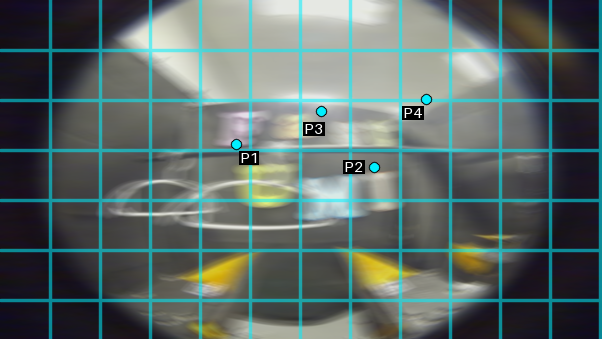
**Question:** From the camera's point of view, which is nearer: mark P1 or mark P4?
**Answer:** mark P1

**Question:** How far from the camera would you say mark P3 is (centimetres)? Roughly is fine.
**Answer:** approx. 122 centimetres

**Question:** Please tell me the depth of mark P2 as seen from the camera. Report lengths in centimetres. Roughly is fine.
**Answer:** approx. 103 centimetres

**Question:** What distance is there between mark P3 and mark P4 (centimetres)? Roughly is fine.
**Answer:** approx. 274 centimetres

